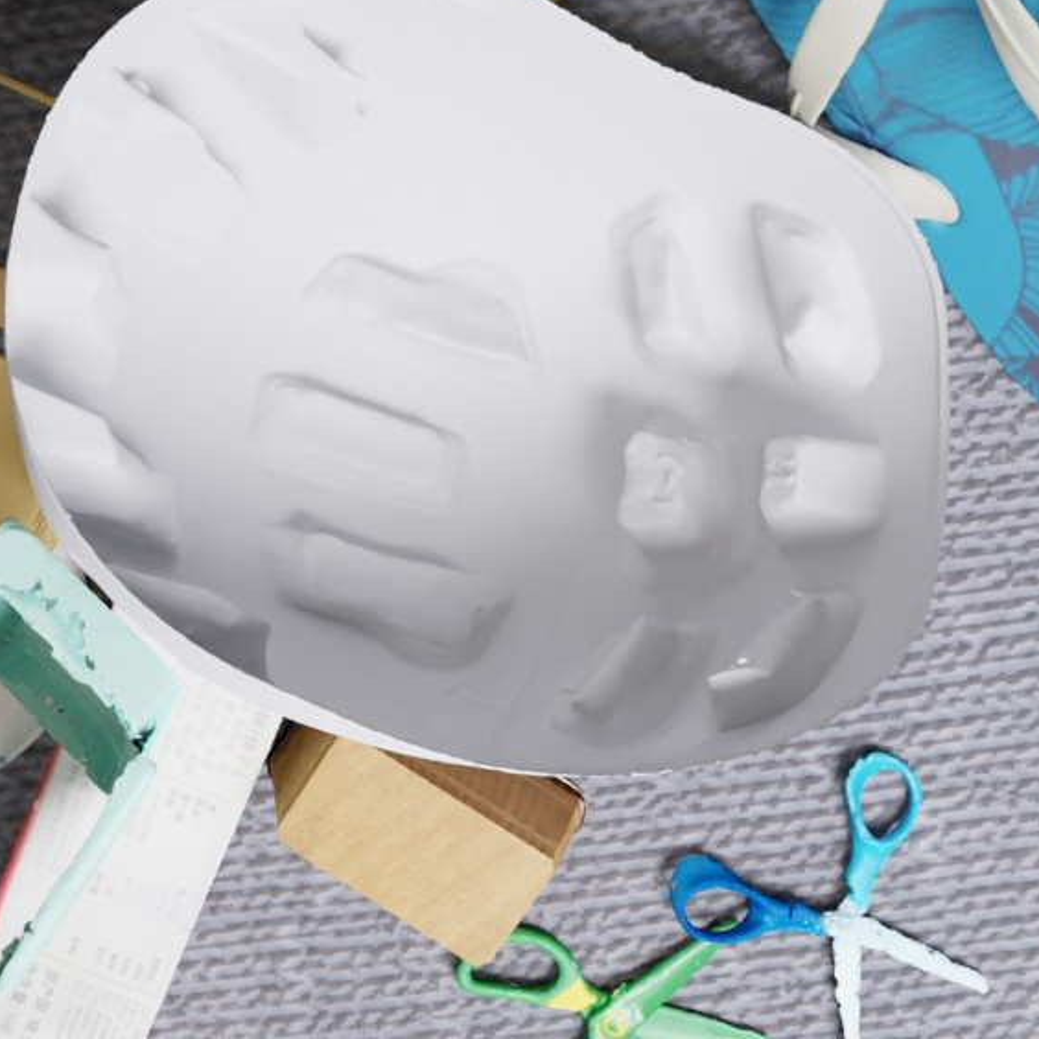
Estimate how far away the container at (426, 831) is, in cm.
61.4
